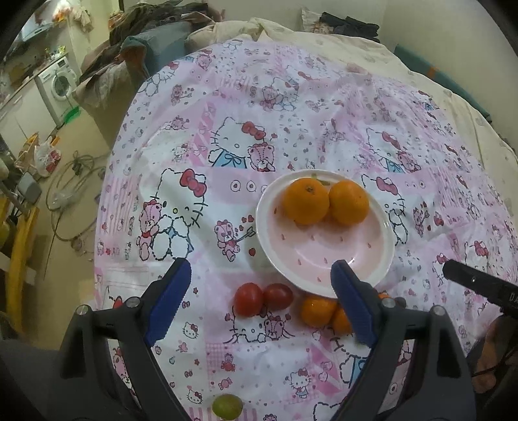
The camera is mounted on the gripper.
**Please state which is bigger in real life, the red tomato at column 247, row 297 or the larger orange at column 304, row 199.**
larger orange

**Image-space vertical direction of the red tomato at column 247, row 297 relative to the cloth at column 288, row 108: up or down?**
down

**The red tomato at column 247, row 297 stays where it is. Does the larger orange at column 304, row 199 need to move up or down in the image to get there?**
down

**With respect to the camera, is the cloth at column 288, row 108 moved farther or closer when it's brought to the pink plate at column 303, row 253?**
closer

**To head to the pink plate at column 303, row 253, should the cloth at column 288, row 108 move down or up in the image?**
down

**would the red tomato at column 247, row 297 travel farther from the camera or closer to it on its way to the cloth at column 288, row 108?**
farther

